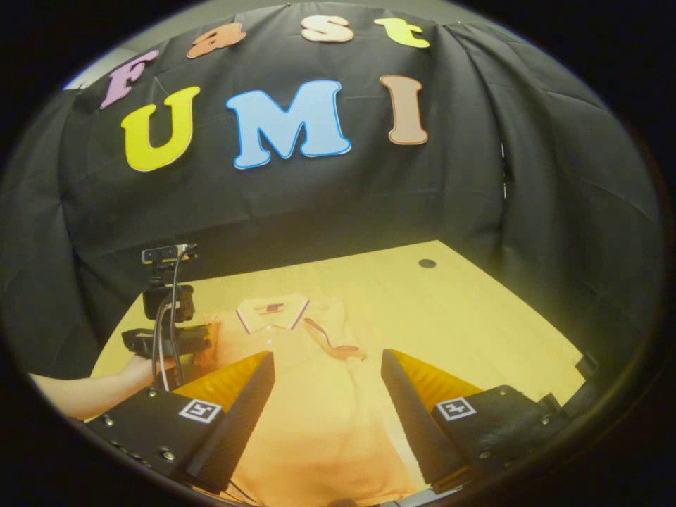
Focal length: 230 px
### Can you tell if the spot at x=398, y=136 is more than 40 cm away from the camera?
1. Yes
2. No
1

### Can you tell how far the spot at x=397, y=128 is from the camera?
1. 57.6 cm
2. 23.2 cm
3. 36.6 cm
1

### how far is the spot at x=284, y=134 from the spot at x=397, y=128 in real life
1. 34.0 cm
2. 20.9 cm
1

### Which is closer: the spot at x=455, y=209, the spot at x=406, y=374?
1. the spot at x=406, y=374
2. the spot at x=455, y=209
1

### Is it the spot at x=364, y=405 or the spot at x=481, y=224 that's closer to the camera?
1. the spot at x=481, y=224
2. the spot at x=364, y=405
2

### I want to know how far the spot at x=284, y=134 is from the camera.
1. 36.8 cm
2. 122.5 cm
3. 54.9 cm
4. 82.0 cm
3

